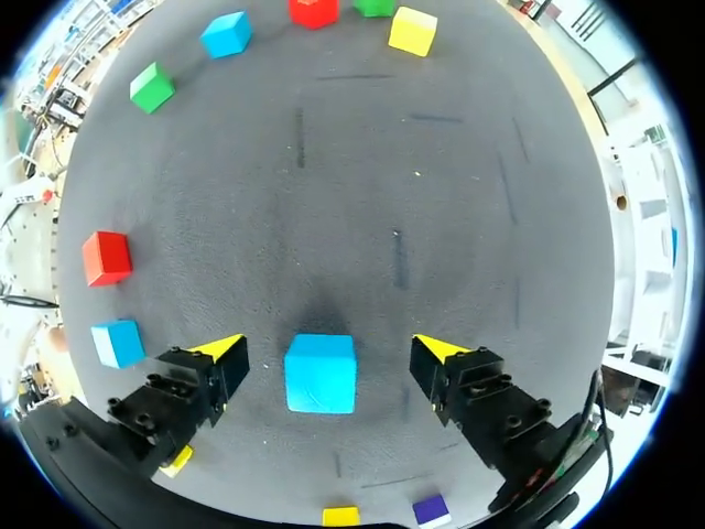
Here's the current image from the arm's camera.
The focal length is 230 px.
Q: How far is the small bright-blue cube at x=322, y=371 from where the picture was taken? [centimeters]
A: 8.6
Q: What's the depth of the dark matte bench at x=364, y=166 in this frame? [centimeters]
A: 11.7
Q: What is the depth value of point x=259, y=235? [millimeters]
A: 117
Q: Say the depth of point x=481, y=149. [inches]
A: 4.6
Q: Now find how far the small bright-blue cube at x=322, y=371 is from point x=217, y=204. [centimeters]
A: 10.3
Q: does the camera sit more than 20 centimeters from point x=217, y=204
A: no
